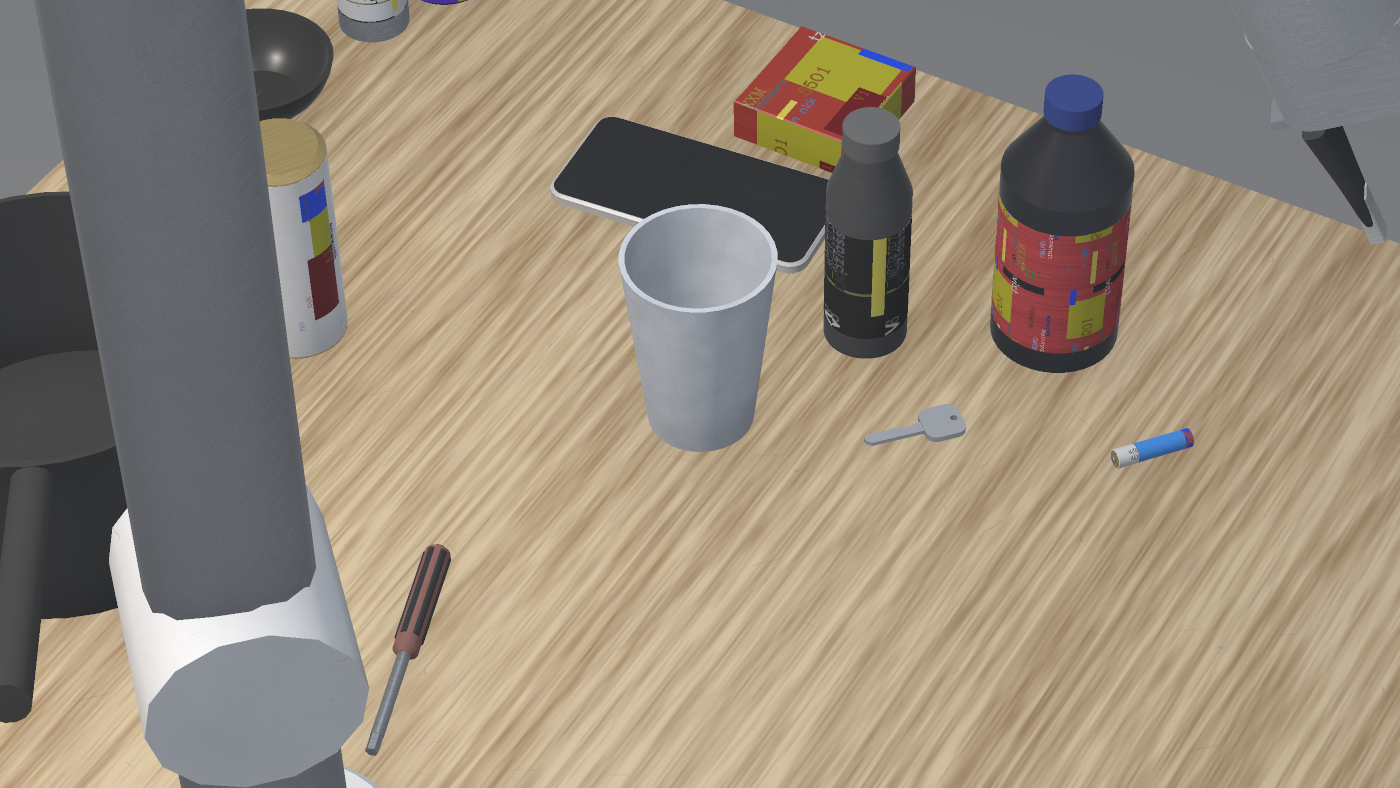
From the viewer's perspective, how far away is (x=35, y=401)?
70.41 inches

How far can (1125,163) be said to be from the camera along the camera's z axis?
1.731 metres

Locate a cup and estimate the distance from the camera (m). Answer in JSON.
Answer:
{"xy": [699, 345], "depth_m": 1.692}

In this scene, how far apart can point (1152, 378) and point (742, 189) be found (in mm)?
265

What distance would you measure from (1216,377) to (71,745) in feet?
2.092

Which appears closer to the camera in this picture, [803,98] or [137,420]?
[137,420]

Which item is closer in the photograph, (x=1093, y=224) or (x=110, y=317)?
(x=110, y=317)

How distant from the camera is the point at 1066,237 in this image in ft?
5.670

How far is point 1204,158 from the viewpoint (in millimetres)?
3255

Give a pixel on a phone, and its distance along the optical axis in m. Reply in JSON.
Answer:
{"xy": [687, 172], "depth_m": 1.906}

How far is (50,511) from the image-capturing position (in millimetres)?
1585

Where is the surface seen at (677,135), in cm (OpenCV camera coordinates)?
(-1.3, -15.0, 192.9)

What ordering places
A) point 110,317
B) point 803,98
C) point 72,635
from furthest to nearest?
point 803,98
point 72,635
point 110,317

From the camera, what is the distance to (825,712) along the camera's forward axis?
5.363 ft

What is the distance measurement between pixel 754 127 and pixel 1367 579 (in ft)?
1.511

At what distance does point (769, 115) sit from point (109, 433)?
1.389 feet

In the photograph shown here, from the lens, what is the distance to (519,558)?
1.709m

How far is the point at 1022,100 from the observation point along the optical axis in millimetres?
3320

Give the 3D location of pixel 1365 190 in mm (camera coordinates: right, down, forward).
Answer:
(288, -88, 1436)
